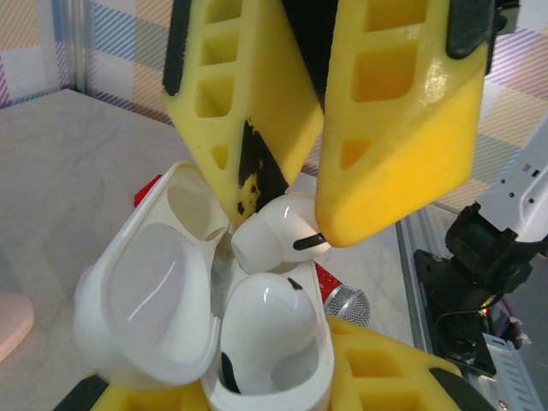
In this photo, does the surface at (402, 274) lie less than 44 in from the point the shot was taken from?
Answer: Yep.
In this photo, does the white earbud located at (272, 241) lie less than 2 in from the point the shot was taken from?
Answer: Nope.
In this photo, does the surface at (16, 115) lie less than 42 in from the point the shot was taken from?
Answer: Yep.
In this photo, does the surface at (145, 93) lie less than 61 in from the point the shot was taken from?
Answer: Yep.
